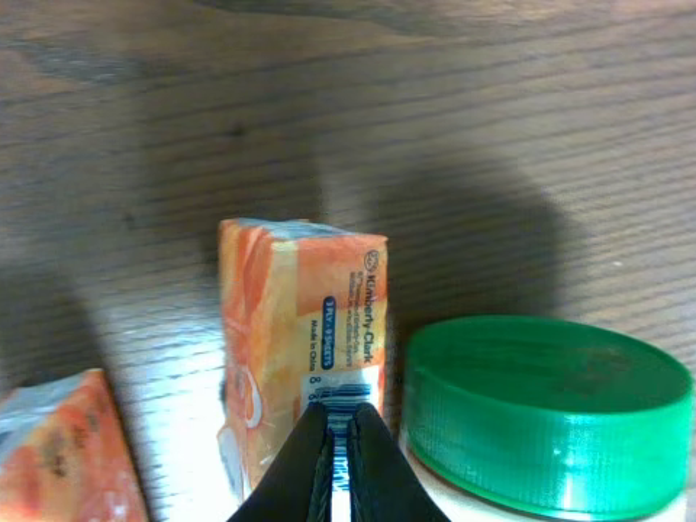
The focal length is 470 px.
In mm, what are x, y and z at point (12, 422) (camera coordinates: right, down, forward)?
(-76, 36, 103)

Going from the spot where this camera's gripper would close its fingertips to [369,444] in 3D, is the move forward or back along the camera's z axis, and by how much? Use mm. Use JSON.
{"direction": "back", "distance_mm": 20}

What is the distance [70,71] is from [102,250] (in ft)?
0.153

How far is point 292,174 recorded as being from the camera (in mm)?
134

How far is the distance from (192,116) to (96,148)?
0.087 ft

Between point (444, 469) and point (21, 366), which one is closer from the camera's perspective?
point (444, 469)

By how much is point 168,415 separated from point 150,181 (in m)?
0.069

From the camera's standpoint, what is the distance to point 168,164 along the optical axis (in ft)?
0.415

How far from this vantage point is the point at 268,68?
12.8cm

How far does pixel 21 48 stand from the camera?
4.52 inches

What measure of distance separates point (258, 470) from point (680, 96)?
0.169 m

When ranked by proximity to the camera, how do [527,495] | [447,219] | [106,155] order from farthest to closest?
[447,219] → [106,155] → [527,495]

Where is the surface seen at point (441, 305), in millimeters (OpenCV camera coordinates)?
(29, 14, 150)

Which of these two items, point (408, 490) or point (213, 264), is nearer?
point (408, 490)

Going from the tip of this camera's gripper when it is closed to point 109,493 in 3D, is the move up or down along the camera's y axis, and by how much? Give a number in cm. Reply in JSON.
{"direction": "down", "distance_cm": 2.5}

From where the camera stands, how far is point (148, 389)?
0.136 metres

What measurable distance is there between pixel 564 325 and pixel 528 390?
0.050 m

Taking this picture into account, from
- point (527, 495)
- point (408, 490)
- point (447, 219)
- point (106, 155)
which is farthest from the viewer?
point (447, 219)

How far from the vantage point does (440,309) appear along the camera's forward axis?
0.493 ft

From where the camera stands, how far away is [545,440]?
0.305 feet

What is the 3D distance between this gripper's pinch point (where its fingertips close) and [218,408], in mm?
59

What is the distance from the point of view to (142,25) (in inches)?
4.71

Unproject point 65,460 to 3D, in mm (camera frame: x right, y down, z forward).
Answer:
(-62, 44, 102)

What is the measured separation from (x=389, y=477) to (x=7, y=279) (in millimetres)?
116

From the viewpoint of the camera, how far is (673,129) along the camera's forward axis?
156mm

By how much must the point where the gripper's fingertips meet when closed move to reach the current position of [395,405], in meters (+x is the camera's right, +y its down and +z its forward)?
(0.019, 0.013, 0.057)
